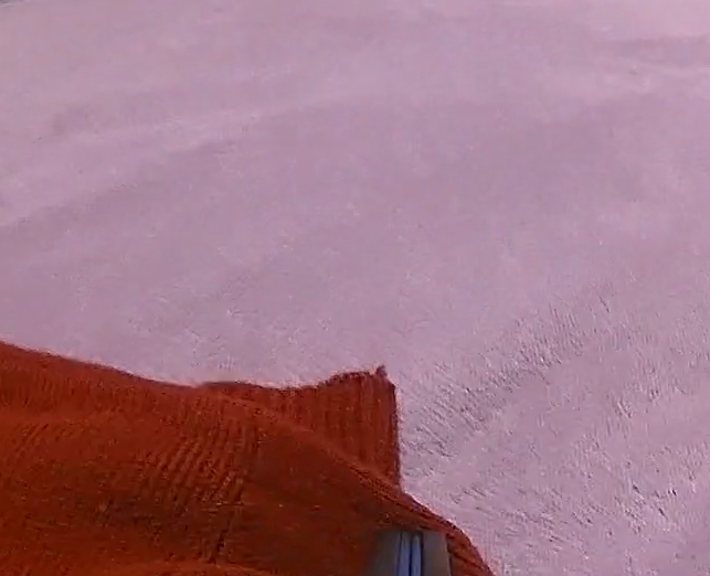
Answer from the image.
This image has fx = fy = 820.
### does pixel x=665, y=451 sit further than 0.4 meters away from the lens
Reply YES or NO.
NO.

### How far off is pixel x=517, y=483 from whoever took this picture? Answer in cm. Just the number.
16

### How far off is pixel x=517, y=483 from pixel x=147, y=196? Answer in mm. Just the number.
178

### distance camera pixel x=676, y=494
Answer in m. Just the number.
0.16

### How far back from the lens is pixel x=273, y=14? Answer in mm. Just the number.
457

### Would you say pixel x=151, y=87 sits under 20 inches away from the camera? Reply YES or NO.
YES.

